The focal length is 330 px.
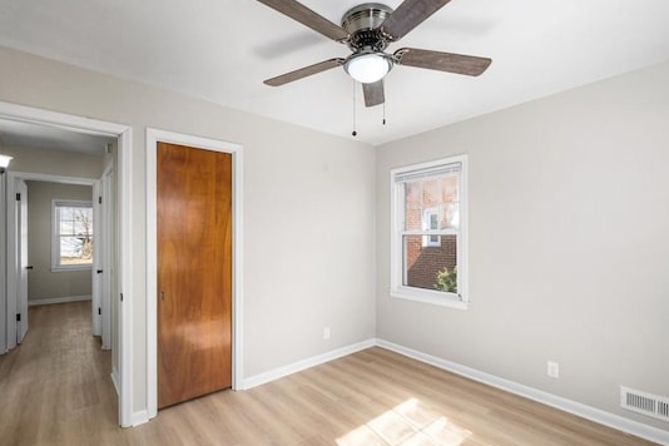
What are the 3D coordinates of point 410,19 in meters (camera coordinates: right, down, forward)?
(0.33, -0.88, 1.50)

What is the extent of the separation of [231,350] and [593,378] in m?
2.94

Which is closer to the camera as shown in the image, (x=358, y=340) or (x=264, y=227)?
(x=264, y=227)

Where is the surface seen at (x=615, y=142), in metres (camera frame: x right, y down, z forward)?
(2.03, -0.58, 2.47)

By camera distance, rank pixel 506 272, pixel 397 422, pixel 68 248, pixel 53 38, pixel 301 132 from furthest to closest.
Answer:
pixel 68 248 → pixel 301 132 → pixel 506 272 → pixel 397 422 → pixel 53 38

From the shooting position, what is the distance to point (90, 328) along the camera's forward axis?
16.2 feet

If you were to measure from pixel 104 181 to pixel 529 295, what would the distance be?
4.66 meters

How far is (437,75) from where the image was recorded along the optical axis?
250 centimetres

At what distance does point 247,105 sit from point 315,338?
244cm

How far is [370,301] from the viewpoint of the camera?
4.19 m

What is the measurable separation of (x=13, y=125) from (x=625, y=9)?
555 cm

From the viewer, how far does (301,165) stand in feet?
11.6

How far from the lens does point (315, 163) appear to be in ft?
12.1

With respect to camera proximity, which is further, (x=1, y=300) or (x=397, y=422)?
(x=1, y=300)

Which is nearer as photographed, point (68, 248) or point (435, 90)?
point (435, 90)

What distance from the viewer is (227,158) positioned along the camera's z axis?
121 inches

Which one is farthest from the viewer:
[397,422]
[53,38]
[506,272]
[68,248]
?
[68,248]

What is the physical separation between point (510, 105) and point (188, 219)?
2.97 metres

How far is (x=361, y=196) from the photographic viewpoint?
415 cm

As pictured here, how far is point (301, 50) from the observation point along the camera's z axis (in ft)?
7.07

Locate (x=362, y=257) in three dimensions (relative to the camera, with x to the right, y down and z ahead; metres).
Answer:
(0.35, 0.44, 4.13)

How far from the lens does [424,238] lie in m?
3.86

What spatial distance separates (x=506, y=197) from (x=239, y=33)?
8.21ft
